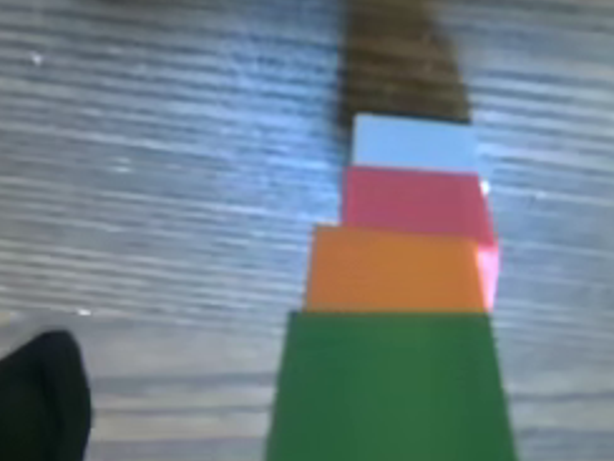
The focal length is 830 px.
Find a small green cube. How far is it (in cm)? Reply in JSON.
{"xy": [391, 457], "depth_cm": 8.4}
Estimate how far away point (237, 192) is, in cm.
18.5
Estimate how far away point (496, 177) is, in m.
0.184
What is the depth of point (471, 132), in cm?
17.7
